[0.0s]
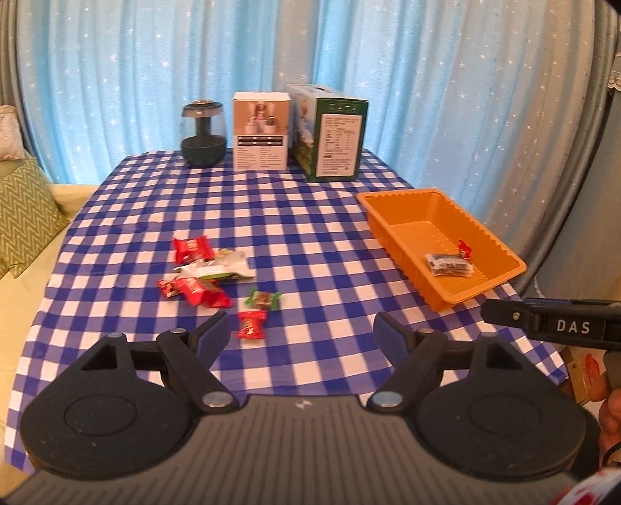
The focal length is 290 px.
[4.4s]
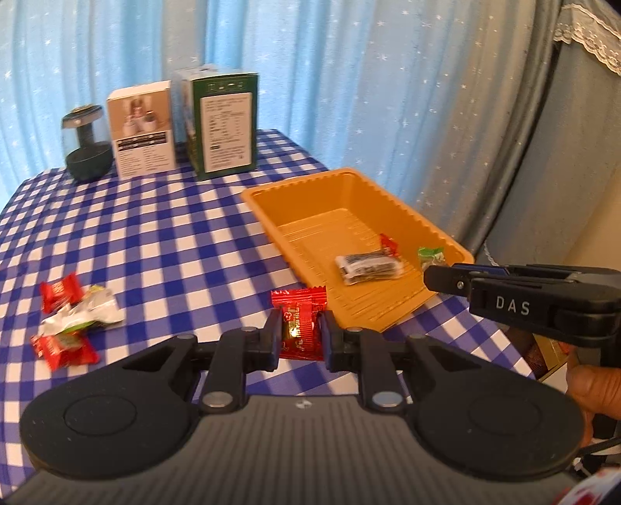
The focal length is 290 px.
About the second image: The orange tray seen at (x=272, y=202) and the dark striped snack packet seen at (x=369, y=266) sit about 0.168 meters from each other.
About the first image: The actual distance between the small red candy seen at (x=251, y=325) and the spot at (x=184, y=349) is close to 0.252 meters.
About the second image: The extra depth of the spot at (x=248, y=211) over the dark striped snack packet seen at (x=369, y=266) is 0.101 meters.
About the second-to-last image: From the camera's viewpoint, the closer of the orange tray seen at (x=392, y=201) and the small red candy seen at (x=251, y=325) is the small red candy.
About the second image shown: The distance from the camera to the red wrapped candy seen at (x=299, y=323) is 0.144 meters.
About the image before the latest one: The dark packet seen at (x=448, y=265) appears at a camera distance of 0.432 meters.
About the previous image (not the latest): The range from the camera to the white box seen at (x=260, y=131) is 0.636 meters.
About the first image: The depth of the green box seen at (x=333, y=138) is 0.602 meters.
